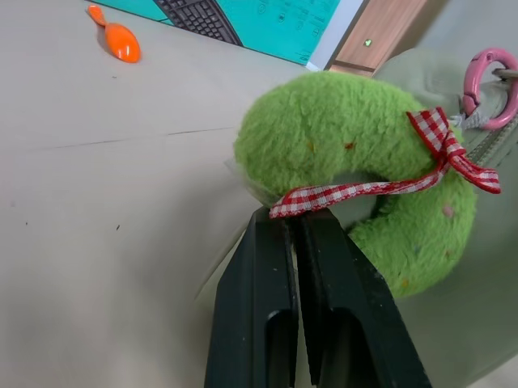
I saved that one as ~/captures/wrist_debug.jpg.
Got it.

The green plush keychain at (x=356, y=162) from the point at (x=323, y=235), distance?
About 1.1 inches.
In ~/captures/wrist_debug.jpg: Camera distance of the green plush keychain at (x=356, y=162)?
About 3.6 inches.
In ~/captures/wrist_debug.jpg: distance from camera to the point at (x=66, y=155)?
About 8.5 inches.
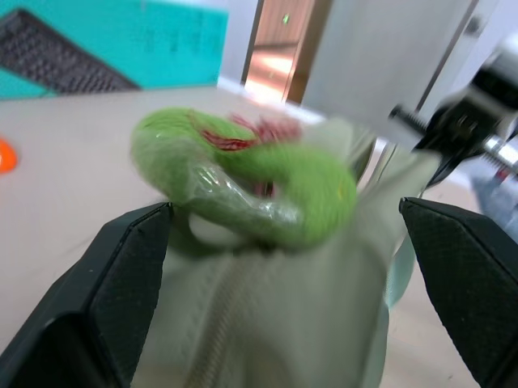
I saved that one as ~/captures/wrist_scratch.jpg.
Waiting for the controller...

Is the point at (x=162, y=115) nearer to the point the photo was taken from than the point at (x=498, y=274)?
No.
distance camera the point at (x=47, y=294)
About 2.4 inches.
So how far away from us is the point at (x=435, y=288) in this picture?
About 3.4 inches.
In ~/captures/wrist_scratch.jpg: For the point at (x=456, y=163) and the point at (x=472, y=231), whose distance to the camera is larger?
The point at (x=456, y=163).
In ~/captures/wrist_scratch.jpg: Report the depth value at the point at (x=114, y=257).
About 2.6 inches.
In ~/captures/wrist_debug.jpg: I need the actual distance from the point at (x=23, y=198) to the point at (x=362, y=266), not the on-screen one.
About 7.5 inches.
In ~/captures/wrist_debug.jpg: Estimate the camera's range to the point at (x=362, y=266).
About 2.7 inches.
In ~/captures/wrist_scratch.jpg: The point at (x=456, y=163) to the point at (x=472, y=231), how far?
About 8.6 inches.
